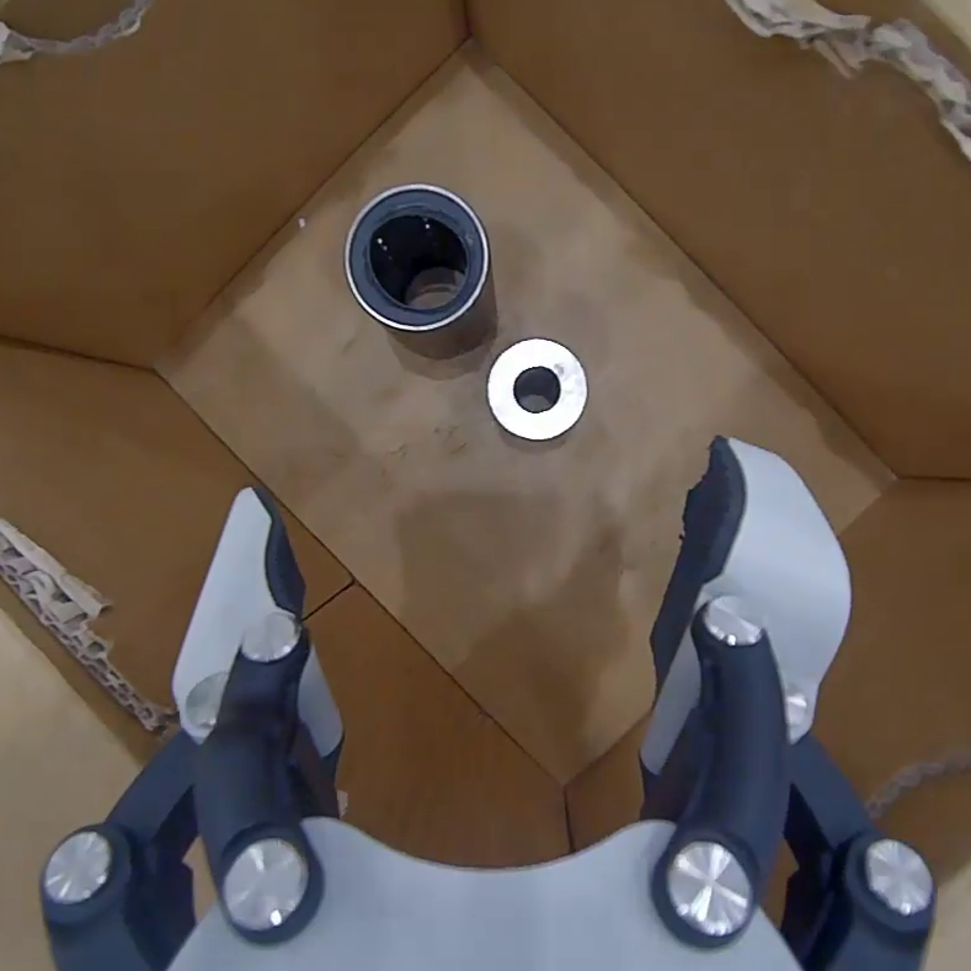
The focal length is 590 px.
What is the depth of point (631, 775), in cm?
24.7
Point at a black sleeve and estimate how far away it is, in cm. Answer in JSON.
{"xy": [420, 254], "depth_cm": 23.6}
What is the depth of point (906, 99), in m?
0.123
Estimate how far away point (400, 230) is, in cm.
21.4
